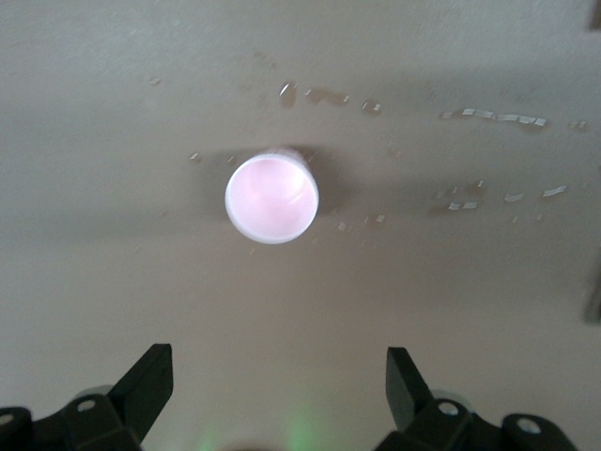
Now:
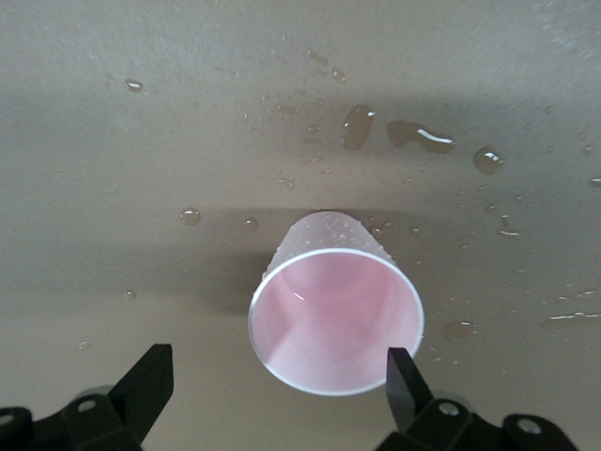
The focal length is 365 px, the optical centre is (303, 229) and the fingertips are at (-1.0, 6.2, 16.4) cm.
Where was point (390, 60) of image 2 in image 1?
[303, 52]
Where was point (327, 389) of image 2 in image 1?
[272, 236]
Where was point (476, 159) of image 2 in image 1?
[364, 108]
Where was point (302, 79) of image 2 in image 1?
[252, 68]
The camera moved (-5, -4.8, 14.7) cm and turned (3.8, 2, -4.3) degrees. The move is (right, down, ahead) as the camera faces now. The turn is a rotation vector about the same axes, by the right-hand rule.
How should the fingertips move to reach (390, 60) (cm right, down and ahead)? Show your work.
Match in image 1: (303, 52)
Lens distortion: small
Without the rotation = (303, 52) rotated by (-3.8, -2, 4.3) degrees = (302, 81)
Disparity in x = 302 − 390 = -88 px
Pixels from centre = 302 − 303 = -1 px
Depth = (focal length × move right − pixels from centre × move ahead) ÷ disparity = (365 × (-5) − (-1) × 14.7) ÷ (-88) = (-1825 − (-14.7)) ÷ (-88) = -1810.3 ÷ (-88) = 20.6 cm
Right of the camera = (x − centre x) × depth ÷ focal length = (390 − 303) × 20.6 ÷ 365 = 4.9 cm
Down from the camera = (y − centre y) × depth ÷ focal length = (60 − 229) × 20.6 ÷ 365 = -9.5 cm
From the fingertips = (right, down, depth) − fingertips = (4.9, -9.5, 20.6) − (-1.0, 6.2, 16.4) = (5.9, -15.7, 4.2) cm
Between the fingers? no
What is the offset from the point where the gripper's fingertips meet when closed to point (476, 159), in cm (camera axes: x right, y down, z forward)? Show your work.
Match in image 1: (364, 108)
Lens distortion: small
Without the rotation = (364, 108) rotated by (-3.8, -2, 4.3) degrees = (358, 139)
Disparity in x = 358 − 476 = -118 px
Pixels from centre = 358 − 303 = 55 px
Depth = (focal length × move right − pixels from centre × move ahead) ÷ disparity = (365 × (-5) − 55 × 14.7) ÷ (-118) = (-1825 − 808.5) ÷ (-118) = -2633.5 ÷ (-118) = 22.3 cm
Right of the camera = (x − centre x) × depth ÷ focal length = (476 − 303) × 22.3 ÷ 365 = 10.6 cm
Down from the camera = (y − centre y) × depth ÷ focal length = (159 − 229) × 22.3 ÷ 365 = -4.3 cm
From the fingertips = (right, down, depth) − fingertips = (10.6, -4.3, 22.3) − (-1.0, 6.2, 16.4) = (11.6, -10.5, 5.9) cm
Between the fingers? no
